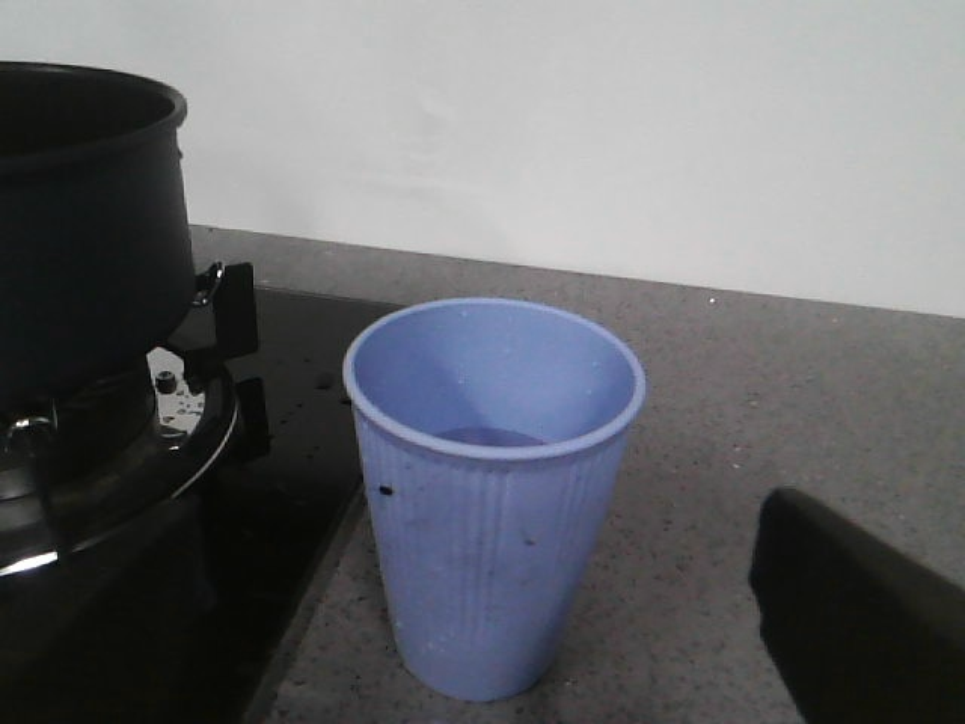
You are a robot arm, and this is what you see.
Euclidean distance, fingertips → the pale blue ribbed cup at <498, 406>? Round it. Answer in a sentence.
The pale blue ribbed cup at <498, 406> is located 0.14 metres from the end effector's fingertips.

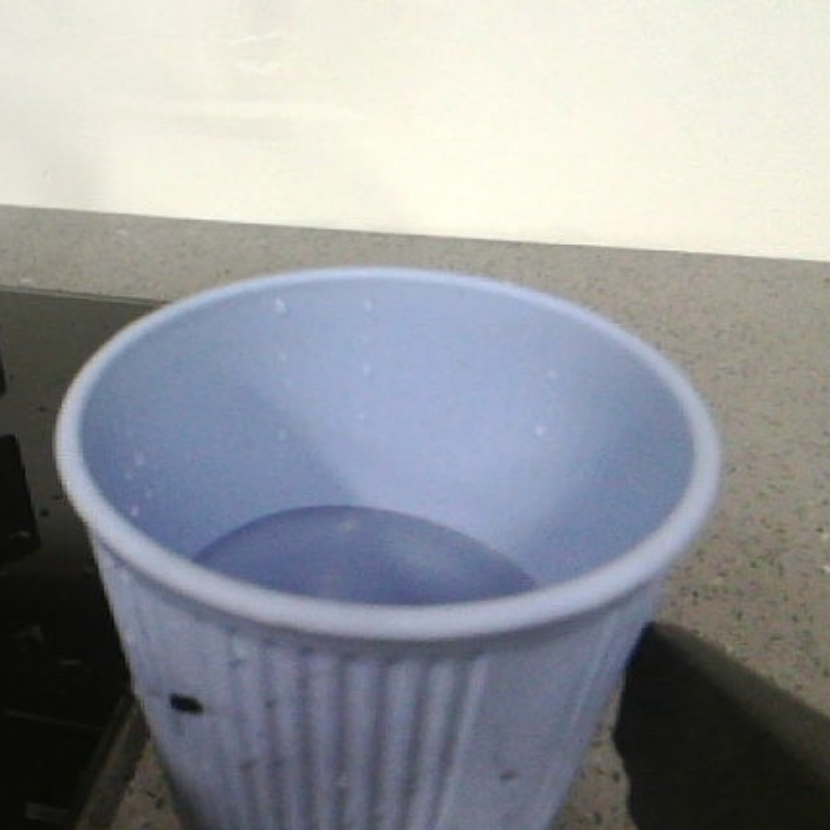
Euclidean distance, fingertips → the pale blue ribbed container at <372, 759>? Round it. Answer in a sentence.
The pale blue ribbed container at <372, 759> is located 0.02 metres from the end effector's fingertips.

